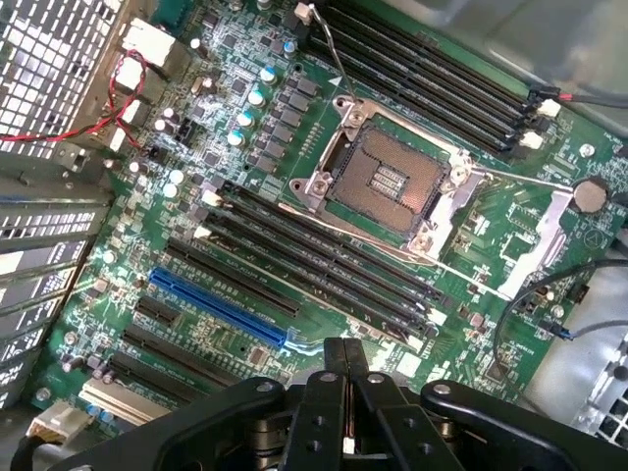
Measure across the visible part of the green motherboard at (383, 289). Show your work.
Real size ~ 29.0 cm
Endpoints: (111, 183), (545, 352)
Size in pixels = sqrt((545 - 111)**2 + (352 - 183)**2) = 466 px
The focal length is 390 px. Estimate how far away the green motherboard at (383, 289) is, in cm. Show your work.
Depth = focal length * real size / size in pixels = 390 * 29.0 / 466 = 24.3 cm
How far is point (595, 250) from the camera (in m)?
0.237
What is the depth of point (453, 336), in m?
0.241
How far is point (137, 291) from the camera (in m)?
0.239
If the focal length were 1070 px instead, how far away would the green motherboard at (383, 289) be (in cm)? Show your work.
Depth = focal length * real size / size in pixels = 1070 * 29.0 / 466 = 66.6 cm
